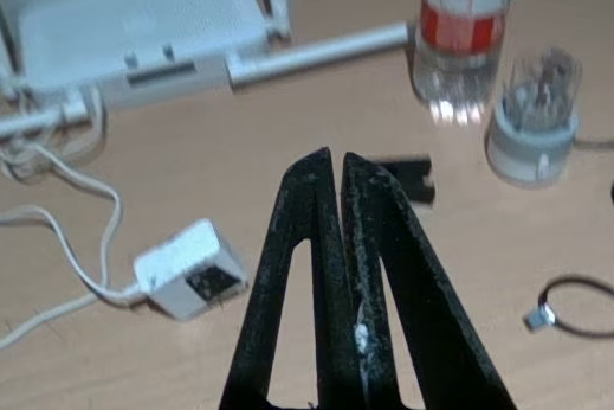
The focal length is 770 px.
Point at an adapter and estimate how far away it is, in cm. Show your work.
Location: (191, 284)
Endpoints: (147, 300), (230, 248)
Apparent size = √((230 - 147)² + (300 - 248)²) = 98 px
Actual size ≈ 6.1 cm
Depth = focal length · actual size / apparent size = 770 · 6.1 / 98 = 47.9 cm
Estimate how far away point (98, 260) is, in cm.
54.6
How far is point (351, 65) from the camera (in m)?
0.656
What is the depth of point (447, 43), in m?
0.569
